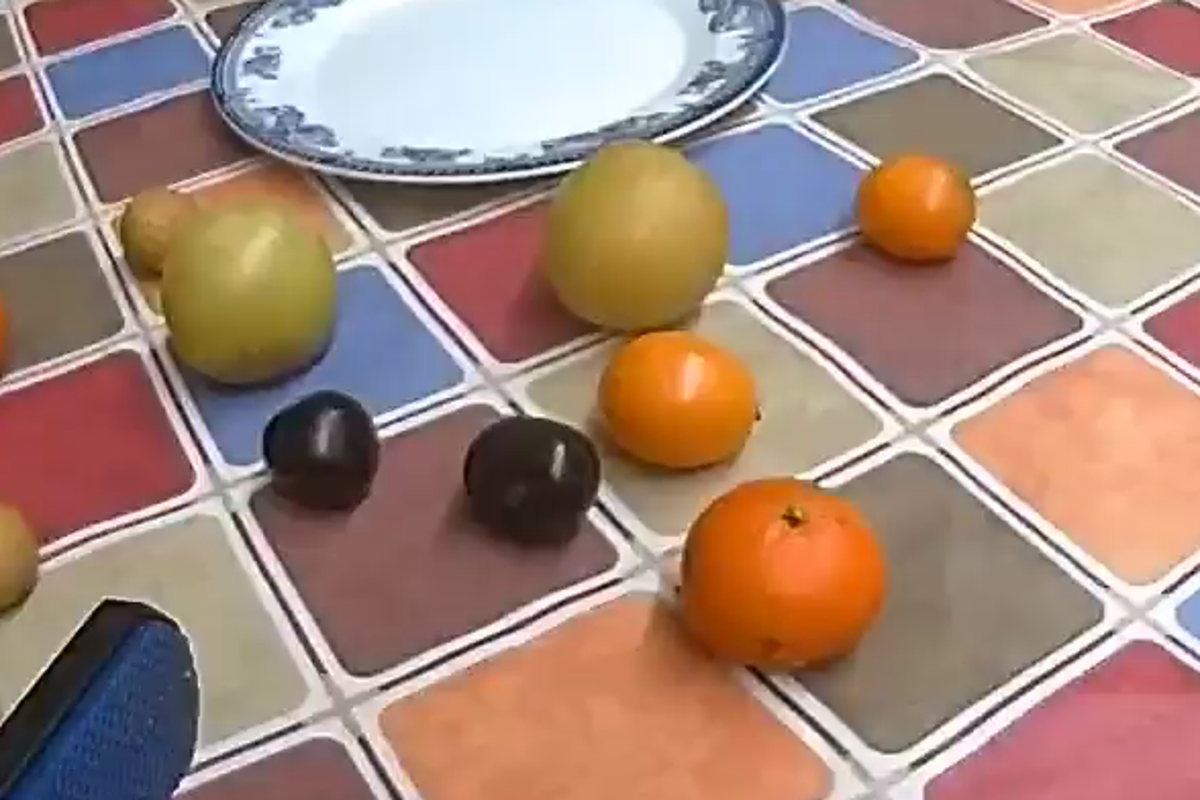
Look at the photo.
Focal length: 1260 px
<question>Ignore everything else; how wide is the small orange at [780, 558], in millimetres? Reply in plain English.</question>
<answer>The real-world width of the small orange at [780, 558] is close to 40 millimetres.</answer>
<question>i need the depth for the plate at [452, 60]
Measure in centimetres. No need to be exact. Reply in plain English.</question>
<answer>The estimated depth of the plate at [452, 60] from the camera is 47 centimetres.</answer>
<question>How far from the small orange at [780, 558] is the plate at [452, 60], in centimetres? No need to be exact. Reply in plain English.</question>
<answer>In the real scene, the plate at [452, 60] and the small orange at [780, 558] are separated by 29 centimetres, point to point.</answer>
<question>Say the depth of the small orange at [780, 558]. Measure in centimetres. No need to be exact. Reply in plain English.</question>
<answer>The small orange at [780, 558] appears at a camera distance of 24 centimetres.</answer>
